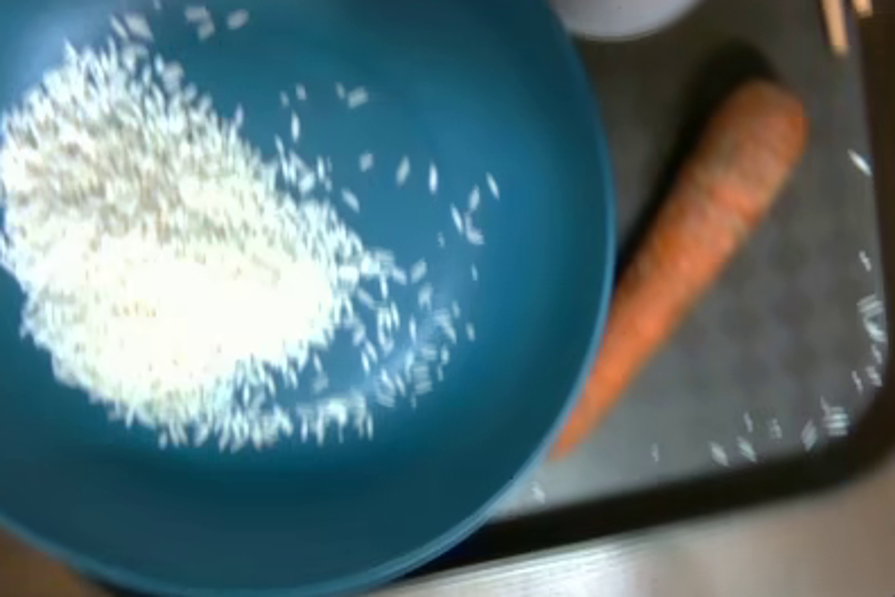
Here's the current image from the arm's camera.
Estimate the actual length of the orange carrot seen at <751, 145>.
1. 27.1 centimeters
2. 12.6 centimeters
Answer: 2
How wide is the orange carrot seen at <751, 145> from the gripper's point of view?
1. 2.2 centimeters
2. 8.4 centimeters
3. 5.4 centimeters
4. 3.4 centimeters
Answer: 1
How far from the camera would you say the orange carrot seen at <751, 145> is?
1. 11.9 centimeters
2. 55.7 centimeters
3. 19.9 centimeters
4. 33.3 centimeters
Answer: 3
